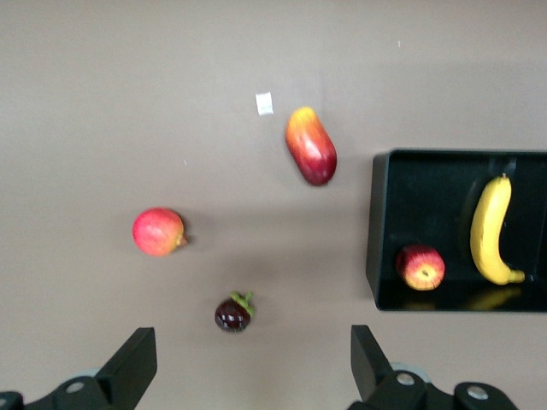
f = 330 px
Query: I need the width of the red apple located at (419, 262). Tell me briefly.
Result: Around 7.4 cm, I'd say.
Query: Find the true width of the small dark fruit located at (234, 312). Tell me briefly.
Result: 6.3 cm or so.
Query: Could you estimate how far the small pale tag is from the camera? Tell me briefly.
Result: Close to 52.8 cm.
Query: distance from camera to the banana located at (491, 209)? Tell me briefly.
Result: Looks like 52.4 cm.
Query: The red-orange round fruit located at (312, 149) — how wide is it in reality? Tell me briefly.
Result: Maybe 6.1 cm.
Query: Give me a length estimate for the red-orange round fruit located at (312, 149). Tell me briefly.
Result: 11.3 cm.
